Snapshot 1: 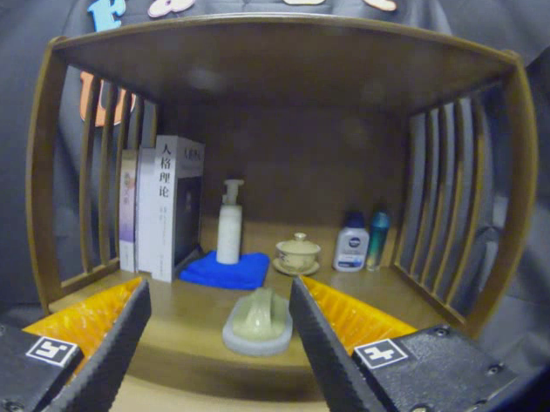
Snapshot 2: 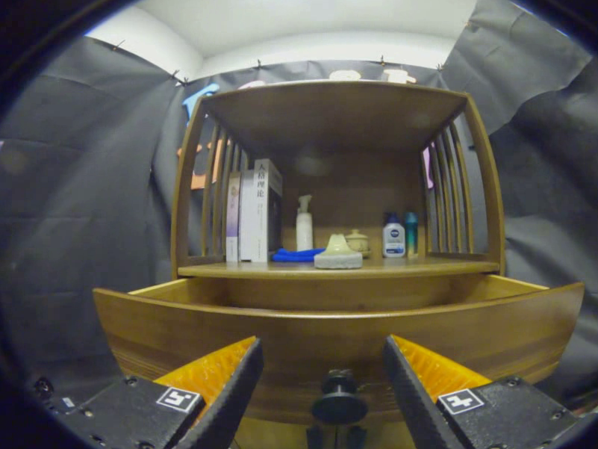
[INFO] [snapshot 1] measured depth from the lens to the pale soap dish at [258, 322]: 10.7in
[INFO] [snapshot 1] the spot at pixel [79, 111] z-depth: 34.5in
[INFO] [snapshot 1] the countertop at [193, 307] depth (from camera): 14.1in
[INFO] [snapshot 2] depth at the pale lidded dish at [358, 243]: 23.1in
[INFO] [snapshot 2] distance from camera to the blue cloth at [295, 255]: 21.2in
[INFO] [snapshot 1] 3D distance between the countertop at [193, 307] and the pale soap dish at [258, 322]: 5.1in
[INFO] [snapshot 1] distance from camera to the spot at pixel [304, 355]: 10.6in
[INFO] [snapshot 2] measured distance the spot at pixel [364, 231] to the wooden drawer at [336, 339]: 21.8in
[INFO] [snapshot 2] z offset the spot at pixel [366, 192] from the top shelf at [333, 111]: 8.1in
